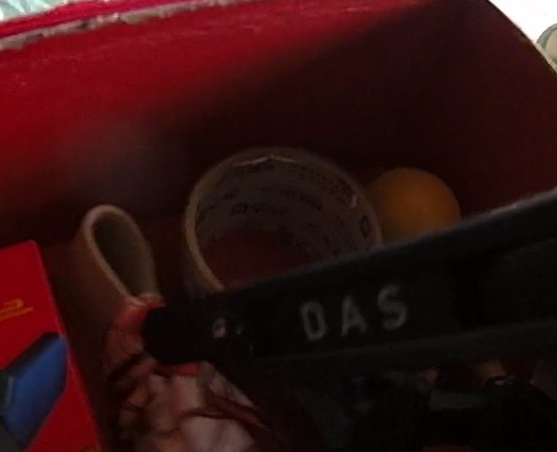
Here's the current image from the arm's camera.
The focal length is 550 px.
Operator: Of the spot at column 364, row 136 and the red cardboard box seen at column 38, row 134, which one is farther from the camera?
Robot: the spot at column 364, row 136
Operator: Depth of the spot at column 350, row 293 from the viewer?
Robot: 8.6 centimetres
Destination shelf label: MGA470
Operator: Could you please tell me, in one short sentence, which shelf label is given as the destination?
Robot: The destination shelf label is MGA470.
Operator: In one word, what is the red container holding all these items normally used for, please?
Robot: Storage
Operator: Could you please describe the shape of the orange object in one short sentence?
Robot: The orange object is round like a ball.
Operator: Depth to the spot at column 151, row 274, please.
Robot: 21.4 centimetres
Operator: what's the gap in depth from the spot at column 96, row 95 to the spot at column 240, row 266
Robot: 8.3 centimetres
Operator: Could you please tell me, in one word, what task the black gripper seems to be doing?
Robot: Picking
